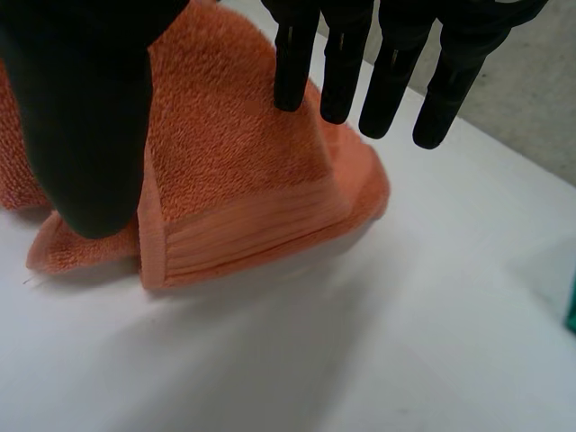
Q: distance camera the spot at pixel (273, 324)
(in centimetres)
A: The spot at pixel (273, 324) sits about 19.4cm away.
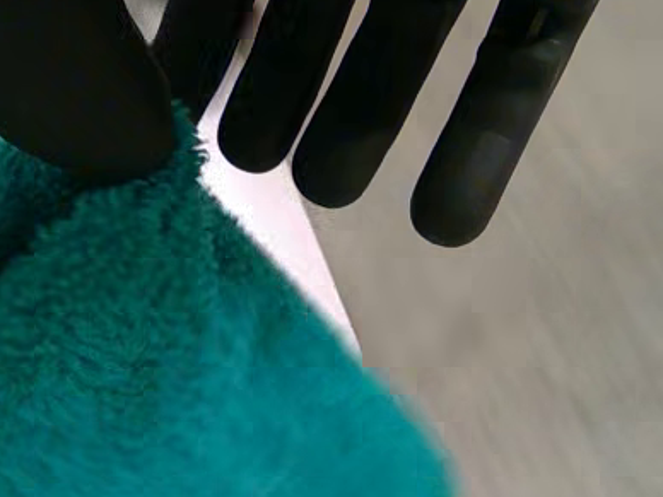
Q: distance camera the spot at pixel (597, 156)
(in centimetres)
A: The spot at pixel (597, 156) sits about 67.8cm away.
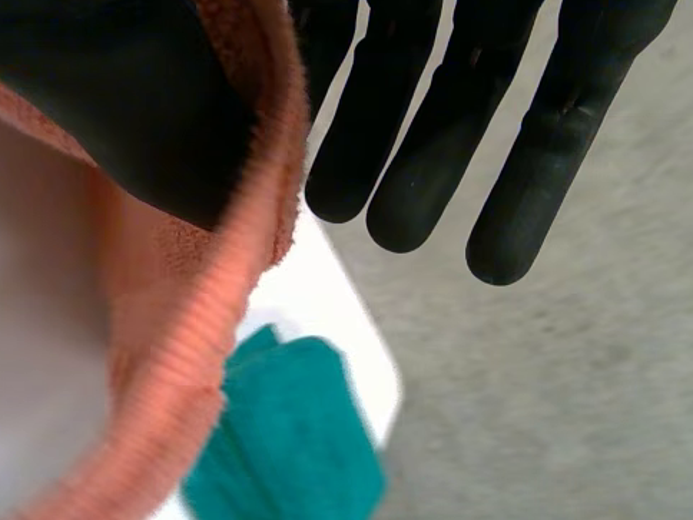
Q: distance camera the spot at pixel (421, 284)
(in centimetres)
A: The spot at pixel (421, 284) sits about 75.8cm away.
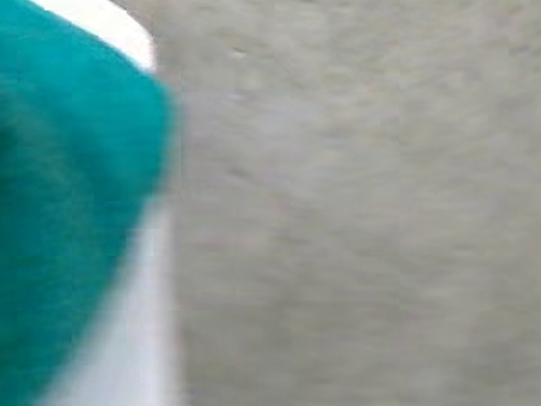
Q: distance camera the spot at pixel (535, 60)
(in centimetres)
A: The spot at pixel (535, 60) sits about 61.5cm away.
